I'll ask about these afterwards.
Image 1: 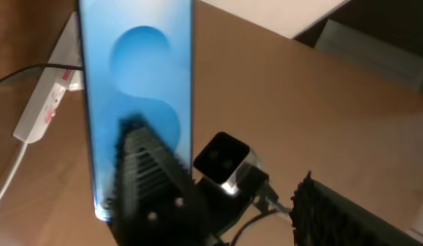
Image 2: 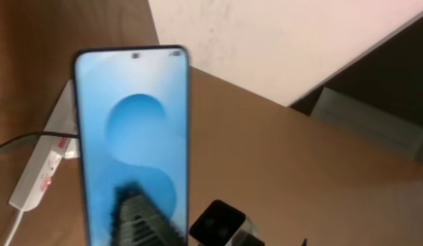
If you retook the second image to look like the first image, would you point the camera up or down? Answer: down
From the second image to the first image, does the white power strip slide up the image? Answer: yes
